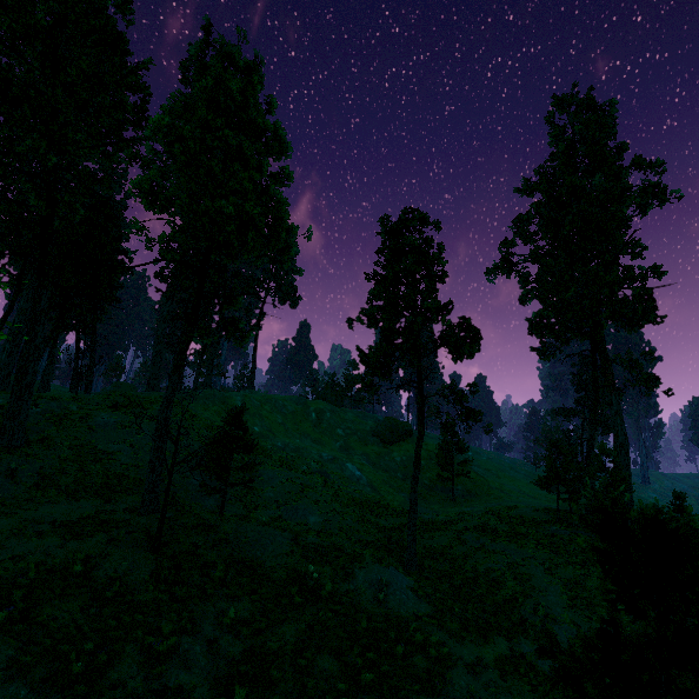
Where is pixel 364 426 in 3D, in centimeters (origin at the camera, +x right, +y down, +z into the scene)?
(218, 1137, 5481)

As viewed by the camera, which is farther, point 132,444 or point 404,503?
point 404,503

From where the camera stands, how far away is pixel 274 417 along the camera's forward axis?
47.4 metres

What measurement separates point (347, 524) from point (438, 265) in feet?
65.0

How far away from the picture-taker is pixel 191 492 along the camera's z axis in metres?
23.4

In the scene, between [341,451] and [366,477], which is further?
[341,451]

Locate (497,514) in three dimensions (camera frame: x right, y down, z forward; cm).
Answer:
(1222, 1372, 3068)

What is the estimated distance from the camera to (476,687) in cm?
1068

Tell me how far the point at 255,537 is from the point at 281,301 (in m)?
47.8

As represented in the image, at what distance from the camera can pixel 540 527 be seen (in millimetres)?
26446

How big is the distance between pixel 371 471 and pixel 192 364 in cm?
5115

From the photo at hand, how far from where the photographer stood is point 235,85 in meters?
17.7

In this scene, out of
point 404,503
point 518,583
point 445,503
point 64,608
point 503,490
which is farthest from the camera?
point 503,490

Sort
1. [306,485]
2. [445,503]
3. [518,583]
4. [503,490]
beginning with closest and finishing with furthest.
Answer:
[518,583]
[306,485]
[445,503]
[503,490]

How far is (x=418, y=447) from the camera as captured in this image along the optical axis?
24481 millimetres

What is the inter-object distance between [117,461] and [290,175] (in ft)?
63.1

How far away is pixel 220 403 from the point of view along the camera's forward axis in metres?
43.6

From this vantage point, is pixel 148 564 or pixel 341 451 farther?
pixel 341 451

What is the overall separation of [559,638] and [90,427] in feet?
94.9

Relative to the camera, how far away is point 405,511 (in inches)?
1417

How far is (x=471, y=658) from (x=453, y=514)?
2449cm

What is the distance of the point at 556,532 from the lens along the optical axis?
25468mm

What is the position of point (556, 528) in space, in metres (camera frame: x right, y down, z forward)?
(14.52, 12.66, 25.99)
